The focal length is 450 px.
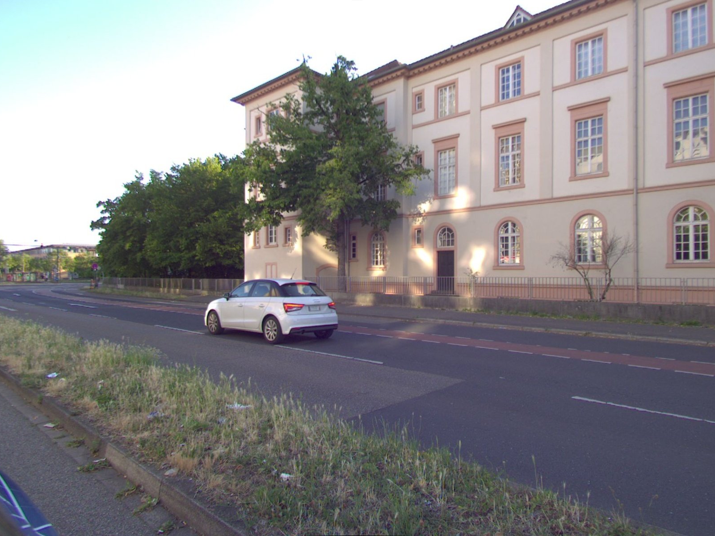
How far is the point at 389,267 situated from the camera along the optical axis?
25697 millimetres

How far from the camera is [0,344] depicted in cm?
802

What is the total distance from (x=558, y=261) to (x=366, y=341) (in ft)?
42.3

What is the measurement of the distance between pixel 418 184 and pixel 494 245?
5.73 m

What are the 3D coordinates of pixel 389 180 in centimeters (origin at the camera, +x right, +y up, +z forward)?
(172, 449, 2346)

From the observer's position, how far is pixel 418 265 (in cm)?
2481

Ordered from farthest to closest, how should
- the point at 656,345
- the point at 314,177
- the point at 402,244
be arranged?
the point at 402,244, the point at 314,177, the point at 656,345

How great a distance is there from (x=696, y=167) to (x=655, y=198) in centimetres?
163

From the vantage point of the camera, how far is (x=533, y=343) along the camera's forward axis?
10.6 metres

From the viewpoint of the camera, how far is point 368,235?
87.9 feet

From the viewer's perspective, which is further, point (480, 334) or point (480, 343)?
point (480, 334)

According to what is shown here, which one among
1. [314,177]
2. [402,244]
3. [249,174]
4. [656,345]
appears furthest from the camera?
[402,244]

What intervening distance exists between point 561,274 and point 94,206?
1753 inches

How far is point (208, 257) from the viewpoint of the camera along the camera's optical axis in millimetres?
33907

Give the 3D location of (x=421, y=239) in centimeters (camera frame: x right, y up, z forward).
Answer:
(356, 152, 2466)

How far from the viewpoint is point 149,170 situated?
133 ft

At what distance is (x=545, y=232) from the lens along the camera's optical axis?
20091 mm

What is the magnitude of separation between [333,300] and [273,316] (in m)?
1.40

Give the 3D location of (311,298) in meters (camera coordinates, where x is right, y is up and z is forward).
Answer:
(-0.94, -0.60, 9.14)

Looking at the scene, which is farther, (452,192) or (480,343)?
(452,192)

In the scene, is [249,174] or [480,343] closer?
[480,343]

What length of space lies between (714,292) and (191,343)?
57.8 feet

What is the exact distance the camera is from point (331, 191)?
797 inches
